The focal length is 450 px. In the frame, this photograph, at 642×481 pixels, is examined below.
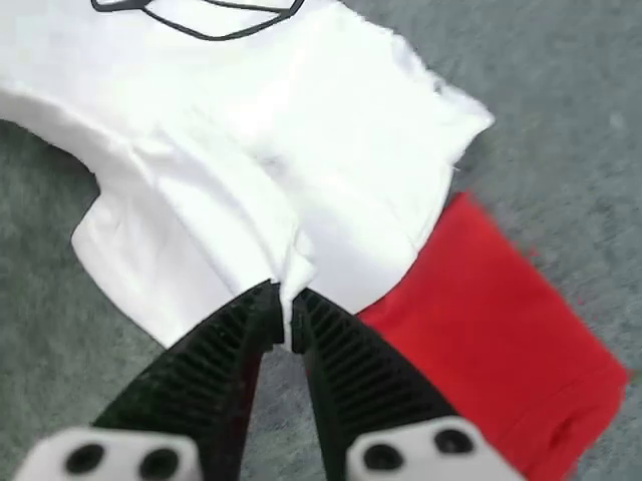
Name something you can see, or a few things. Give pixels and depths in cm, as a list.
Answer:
- folded red shirt (492, 301): 27.4 cm

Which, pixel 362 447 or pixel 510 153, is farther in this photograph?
pixel 510 153

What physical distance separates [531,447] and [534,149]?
18.6cm

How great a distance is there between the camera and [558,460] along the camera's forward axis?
0.287 meters

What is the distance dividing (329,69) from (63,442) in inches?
8.34

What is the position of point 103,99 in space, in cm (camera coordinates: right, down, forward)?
(-9.9, -6.3, 21.3)

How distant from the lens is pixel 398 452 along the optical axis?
0.243ft

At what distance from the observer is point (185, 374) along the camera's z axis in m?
0.094

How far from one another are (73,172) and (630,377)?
38.4 cm

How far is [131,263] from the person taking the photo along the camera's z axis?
8.94 inches

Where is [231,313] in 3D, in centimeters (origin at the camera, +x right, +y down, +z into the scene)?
(-2.1, 2.0, 11.4)

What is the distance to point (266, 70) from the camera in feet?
0.773

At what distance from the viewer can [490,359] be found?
0.279 metres

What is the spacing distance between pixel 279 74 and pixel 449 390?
0.685 ft

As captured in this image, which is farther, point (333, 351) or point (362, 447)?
point (333, 351)

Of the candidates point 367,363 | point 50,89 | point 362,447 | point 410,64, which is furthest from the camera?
point 410,64

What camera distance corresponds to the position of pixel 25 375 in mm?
244

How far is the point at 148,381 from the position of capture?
0.091 meters
